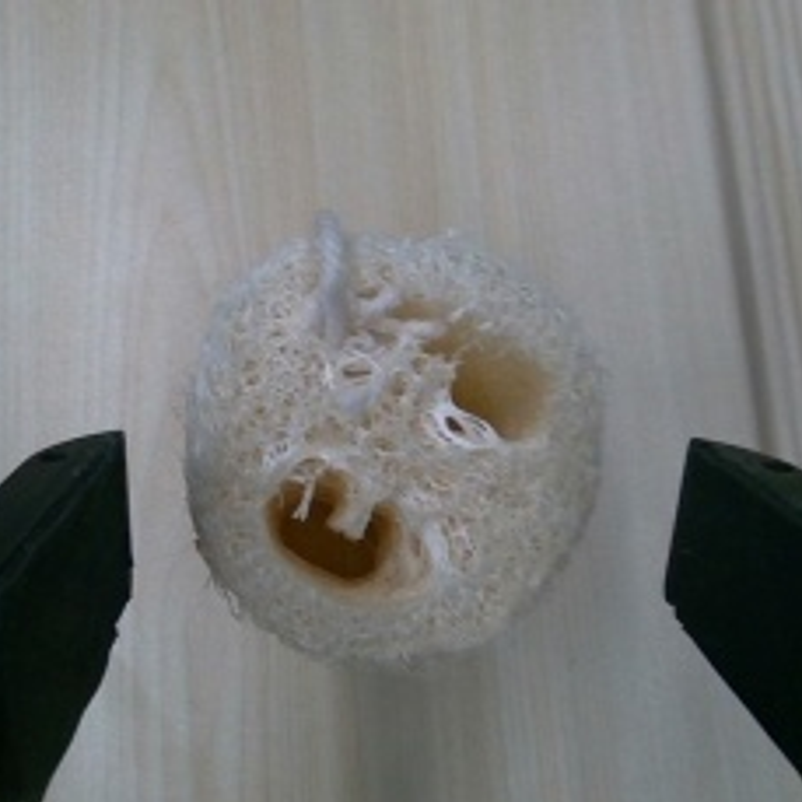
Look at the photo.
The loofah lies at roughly 102 mm from the camera.
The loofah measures 57 mm across.
